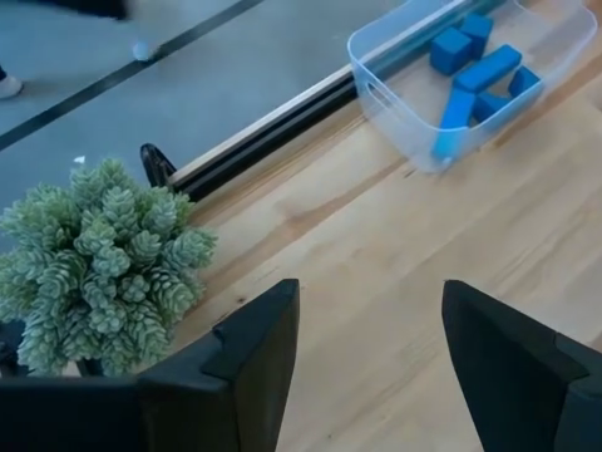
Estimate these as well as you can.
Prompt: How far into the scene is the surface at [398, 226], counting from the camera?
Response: In camera coordinates, the surface at [398, 226] has a depth of 36.9 centimeters.

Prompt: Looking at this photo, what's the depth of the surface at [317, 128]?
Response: Seen from the camera, the surface at [317, 128] lies at a depth of 42.7 centimeters.

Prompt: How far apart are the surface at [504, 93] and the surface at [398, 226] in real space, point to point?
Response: The distance separating the surface at [504, 93] and the surface at [398, 226] is roughly 19.1 centimeters.

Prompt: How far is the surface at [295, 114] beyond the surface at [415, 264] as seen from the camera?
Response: Along the optical axis, the surface at [295, 114] lies beyond the surface at [415, 264] by 6.8 centimeters.

